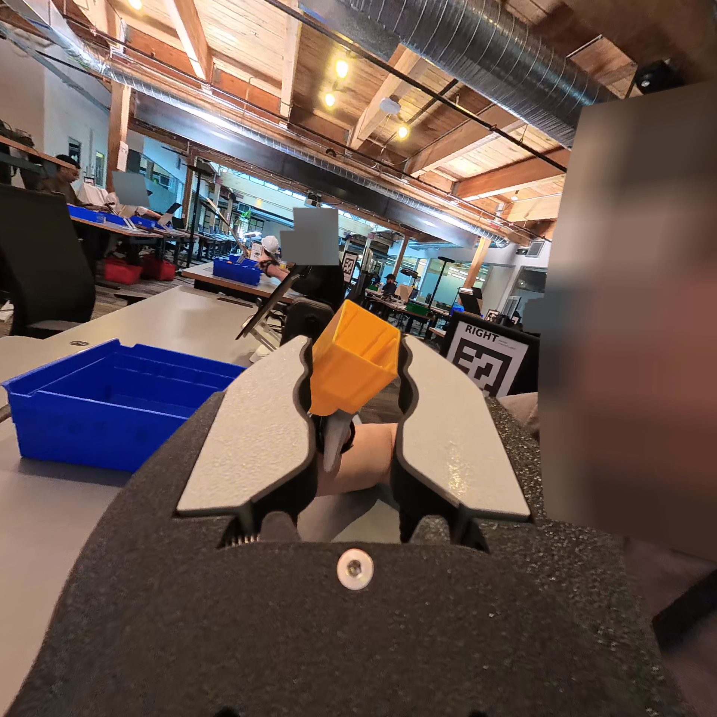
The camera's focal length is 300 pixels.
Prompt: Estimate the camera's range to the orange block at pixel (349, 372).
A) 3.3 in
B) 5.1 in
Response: B)

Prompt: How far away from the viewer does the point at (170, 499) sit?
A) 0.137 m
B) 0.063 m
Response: B)

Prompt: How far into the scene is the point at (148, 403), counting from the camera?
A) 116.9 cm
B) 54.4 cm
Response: B)

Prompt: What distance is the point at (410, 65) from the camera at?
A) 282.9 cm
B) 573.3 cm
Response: A)

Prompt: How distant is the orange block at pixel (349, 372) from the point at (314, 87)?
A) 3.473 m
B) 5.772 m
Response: B)

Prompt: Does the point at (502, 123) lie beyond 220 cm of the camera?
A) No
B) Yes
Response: B)

